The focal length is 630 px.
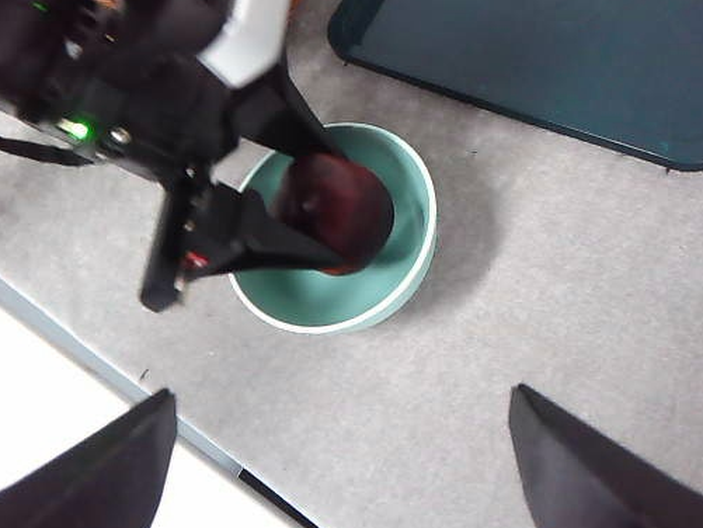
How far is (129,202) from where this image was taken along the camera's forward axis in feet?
1.51

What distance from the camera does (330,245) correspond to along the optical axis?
301mm

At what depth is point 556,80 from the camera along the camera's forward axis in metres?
0.37

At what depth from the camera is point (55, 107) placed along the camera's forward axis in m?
0.22

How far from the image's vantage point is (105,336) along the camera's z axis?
16.77 inches

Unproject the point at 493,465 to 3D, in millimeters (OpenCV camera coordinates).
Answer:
(70, 100, 316)

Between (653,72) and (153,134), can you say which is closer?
(153,134)

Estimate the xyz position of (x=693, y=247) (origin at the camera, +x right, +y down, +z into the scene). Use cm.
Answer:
(17.0, -0.8, 31.9)

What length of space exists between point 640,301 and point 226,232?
0.21 meters

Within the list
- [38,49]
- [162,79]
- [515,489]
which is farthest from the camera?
[515,489]

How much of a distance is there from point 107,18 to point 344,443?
0.778 feet

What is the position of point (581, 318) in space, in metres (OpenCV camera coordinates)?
(0.117, 0.028, 0.325)

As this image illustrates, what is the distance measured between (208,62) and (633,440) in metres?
0.25

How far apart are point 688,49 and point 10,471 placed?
1.587 ft

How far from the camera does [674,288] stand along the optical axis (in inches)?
12.42

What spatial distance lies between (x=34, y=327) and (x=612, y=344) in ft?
1.25

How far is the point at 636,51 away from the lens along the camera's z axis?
0.36 meters

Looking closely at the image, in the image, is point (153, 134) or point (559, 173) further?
point (559, 173)

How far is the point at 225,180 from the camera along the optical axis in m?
0.44

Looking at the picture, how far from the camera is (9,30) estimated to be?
19.4 cm

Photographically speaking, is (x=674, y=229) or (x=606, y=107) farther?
(x=606, y=107)

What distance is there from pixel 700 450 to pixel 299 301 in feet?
0.68

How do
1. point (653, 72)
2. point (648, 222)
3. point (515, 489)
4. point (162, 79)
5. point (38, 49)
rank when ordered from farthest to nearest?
point (653, 72) → point (648, 222) → point (515, 489) → point (162, 79) → point (38, 49)
